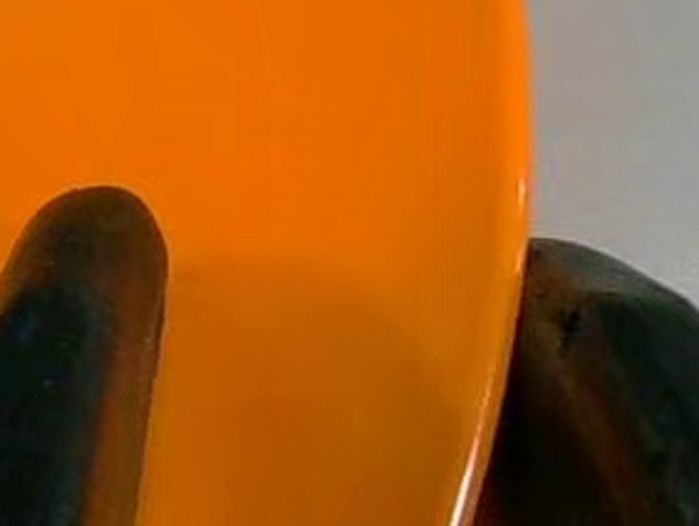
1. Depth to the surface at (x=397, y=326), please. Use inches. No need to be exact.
About 3 in.
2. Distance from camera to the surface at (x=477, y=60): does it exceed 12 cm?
No
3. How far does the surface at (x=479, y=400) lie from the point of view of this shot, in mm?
Approximately 81 mm.
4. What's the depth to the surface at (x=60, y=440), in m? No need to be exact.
Depth: 0.06 m.
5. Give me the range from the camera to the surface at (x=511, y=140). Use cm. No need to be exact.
Close to 9 cm.
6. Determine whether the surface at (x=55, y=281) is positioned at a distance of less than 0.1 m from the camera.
Yes
